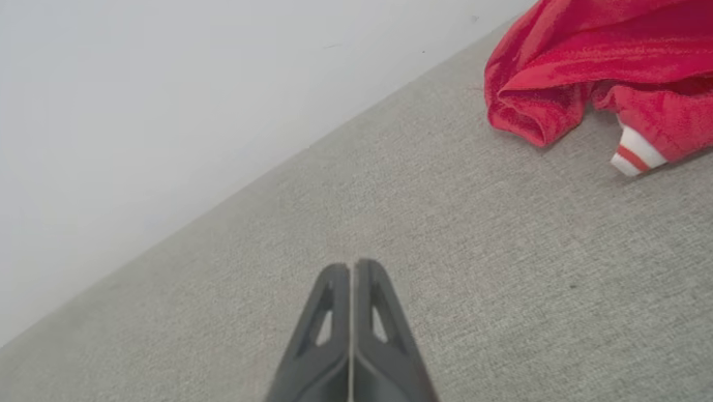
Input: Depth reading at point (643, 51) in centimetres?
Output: Estimated at 21.6 cm.
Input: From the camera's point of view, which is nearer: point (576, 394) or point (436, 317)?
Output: Point (576, 394).
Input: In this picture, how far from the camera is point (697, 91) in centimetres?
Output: 21.2 cm, roughly.
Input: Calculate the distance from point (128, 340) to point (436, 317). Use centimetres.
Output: About 24.5 cm.
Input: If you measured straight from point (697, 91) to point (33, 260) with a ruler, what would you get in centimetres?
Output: Around 63.2 cm, point to point.
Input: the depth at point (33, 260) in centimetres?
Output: It's roughly 56.8 cm from the lens.
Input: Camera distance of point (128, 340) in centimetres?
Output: Depth: 36.2 cm.
